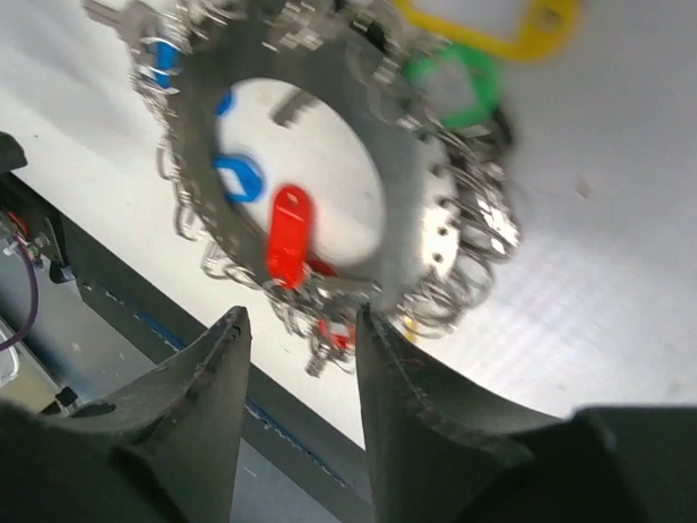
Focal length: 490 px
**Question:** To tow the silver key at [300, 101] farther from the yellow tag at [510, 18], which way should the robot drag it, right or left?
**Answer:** left

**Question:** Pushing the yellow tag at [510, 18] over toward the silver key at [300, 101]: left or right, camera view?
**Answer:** left

